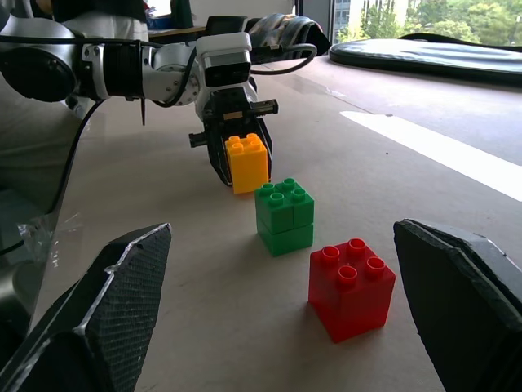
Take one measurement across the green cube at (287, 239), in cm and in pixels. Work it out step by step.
Real size ≈ 3.6 cm
Opposite edges: (260, 236), (311, 243)
Size in pixels = √((311 - 260)² + (243 - 236)²) = 51 px
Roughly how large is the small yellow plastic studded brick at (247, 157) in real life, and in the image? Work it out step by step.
Real size ≈ 4.6 cm
Opposite edges: (244, 138), (253, 190)
Size in pixels = √((253 - 244)² + (190 - 138)²) = 53 px
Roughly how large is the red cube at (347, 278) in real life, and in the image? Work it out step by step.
Real size ≈ 4.7 cm
Opposite edges: (336, 246), (367, 330)
Size in pixels = √((367 - 336)² + (330 - 246)²) = 90 px
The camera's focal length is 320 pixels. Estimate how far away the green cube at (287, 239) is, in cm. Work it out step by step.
Distance from the camera = focal length · real size / size in pixels = 320 · 3.6 / 51 = 22.6 cm
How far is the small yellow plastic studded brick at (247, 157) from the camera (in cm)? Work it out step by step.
Distance from the camera = focal length · real size / size in pixels = 320 · 4.6 / 53 = 27.8 cm
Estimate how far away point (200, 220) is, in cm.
26.3
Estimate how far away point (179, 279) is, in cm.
21.0
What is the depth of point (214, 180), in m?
0.315
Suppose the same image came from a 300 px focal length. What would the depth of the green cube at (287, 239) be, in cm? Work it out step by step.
Distance from the camera = focal length · real size / size in pixels = 300 · 3.6 / 51 = 21.2 cm
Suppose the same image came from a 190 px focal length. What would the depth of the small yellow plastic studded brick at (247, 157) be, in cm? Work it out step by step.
Distance from the camera = focal length · real size / size in pixels = 190 · 4.6 / 53 = 16.5 cm
